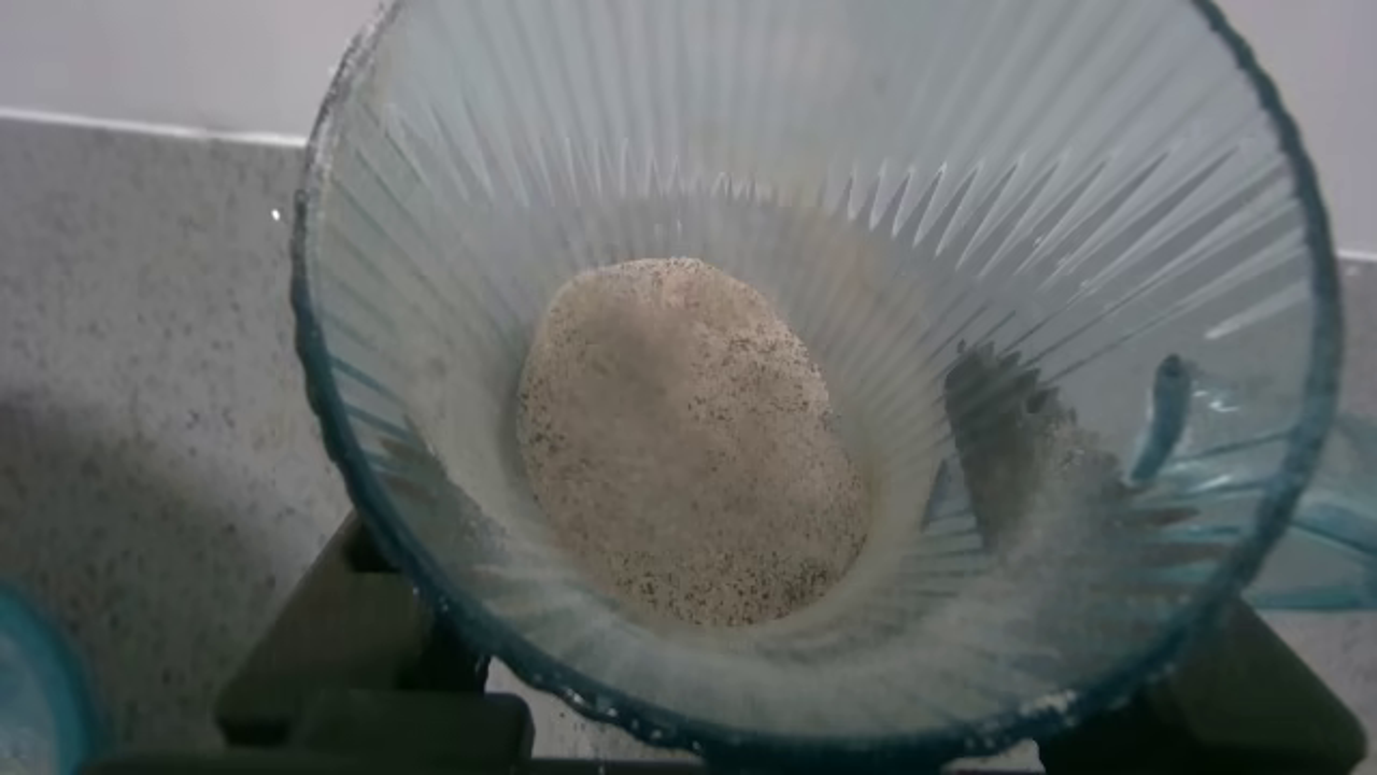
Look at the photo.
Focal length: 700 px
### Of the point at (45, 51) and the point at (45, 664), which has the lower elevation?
the point at (45, 51)

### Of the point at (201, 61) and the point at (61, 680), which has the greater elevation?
the point at (61, 680)

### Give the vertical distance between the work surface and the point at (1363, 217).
0.9 in

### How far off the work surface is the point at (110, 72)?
0.9 in

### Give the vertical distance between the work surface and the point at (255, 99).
0.7 in

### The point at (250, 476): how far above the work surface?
0.0 in

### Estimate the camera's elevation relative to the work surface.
9.5 in

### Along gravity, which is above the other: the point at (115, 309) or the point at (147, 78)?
the point at (147, 78)

